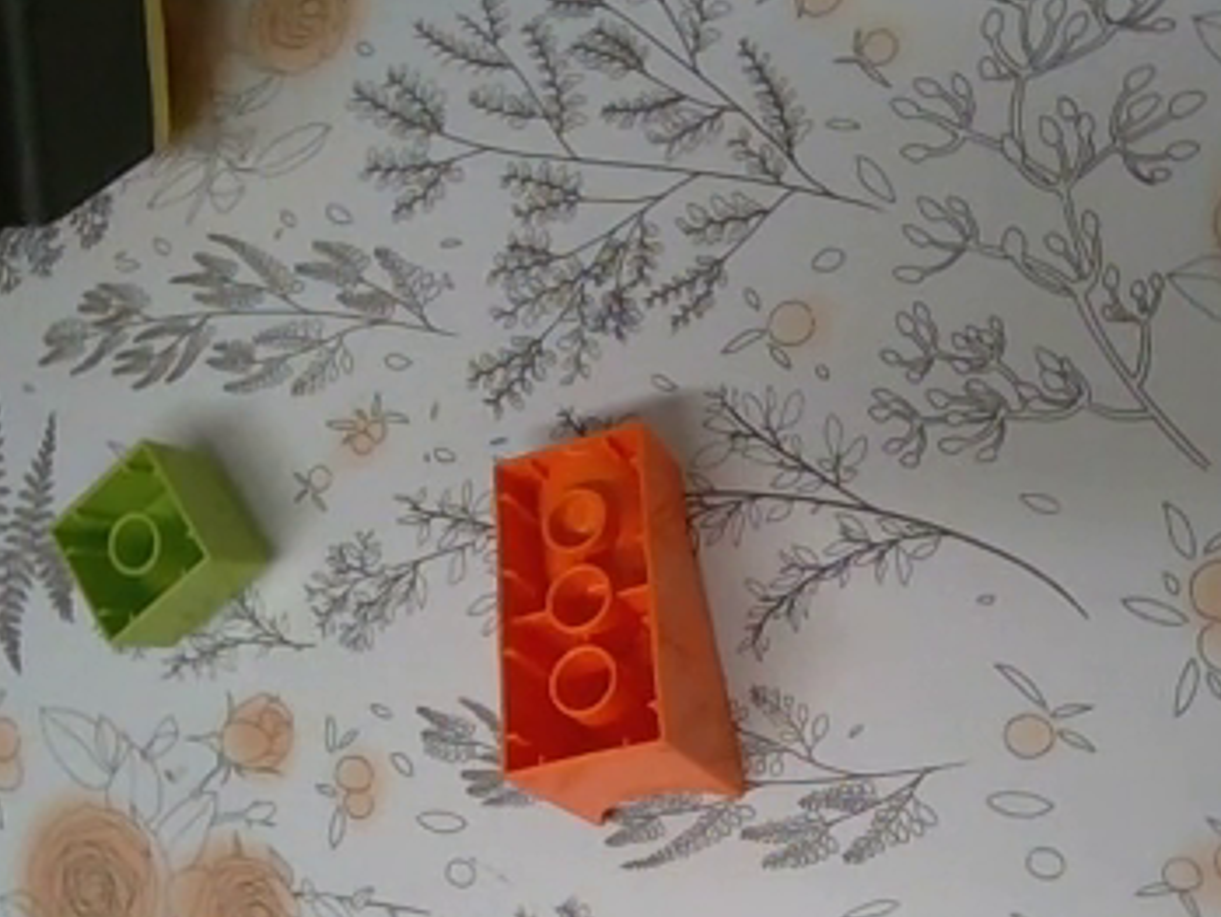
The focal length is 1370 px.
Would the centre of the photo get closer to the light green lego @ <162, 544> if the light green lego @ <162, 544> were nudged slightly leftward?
no
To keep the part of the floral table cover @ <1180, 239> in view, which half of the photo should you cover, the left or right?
left
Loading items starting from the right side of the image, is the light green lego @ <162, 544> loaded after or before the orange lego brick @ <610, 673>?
after
